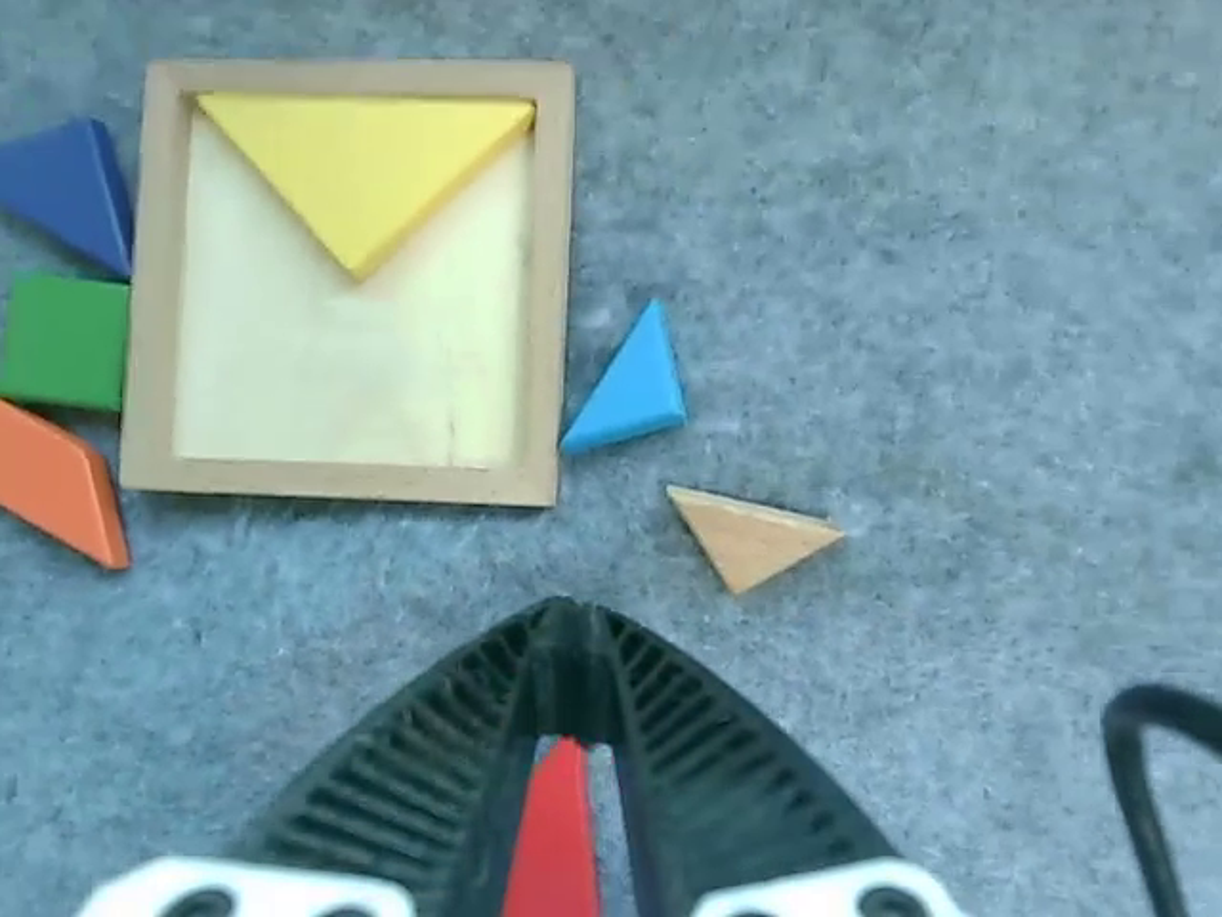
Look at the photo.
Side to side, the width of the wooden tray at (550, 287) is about 11.9 cm.
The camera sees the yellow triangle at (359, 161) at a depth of 23.5 cm.
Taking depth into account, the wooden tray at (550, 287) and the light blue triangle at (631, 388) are 3.5 cm apart.
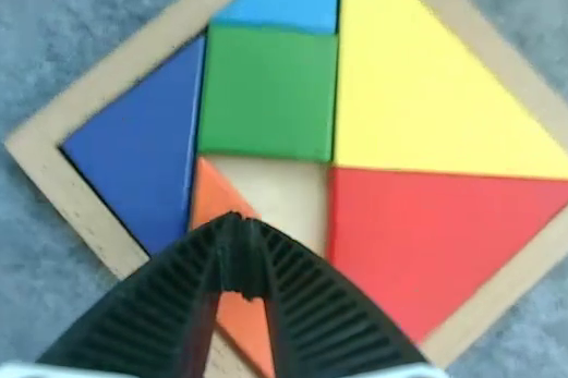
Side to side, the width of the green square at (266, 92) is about 3.5 cm.
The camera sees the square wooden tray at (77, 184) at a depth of 12.7 cm.
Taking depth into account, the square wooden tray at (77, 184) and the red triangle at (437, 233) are 9.5 cm apart.
